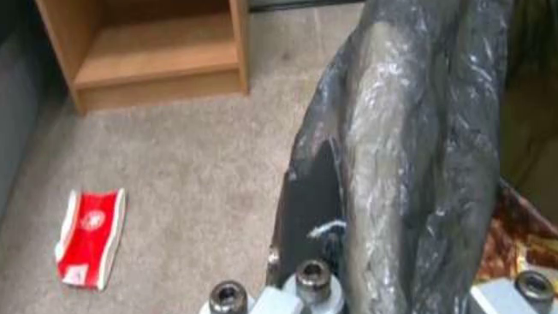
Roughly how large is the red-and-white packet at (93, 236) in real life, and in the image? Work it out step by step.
Physical span ≈ 10.5 cm
Opposite edges: (61, 227), (118, 243)
Apparent span = sqrt((118 - 61)^2 + (243 - 227)^2) = 59 px
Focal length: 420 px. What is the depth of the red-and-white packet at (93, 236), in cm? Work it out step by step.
Distance from the camera = focal length * physical span / apparent span = 420 * 10.5 / 59 = 74.7 cm
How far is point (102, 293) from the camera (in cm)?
66.8
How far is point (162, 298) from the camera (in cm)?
65.6
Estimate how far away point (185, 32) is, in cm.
101.5
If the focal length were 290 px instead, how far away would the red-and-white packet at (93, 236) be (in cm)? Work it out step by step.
Distance from the camera = focal length * physical span / apparent span = 290 * 10.5 / 59 = 51.6 cm
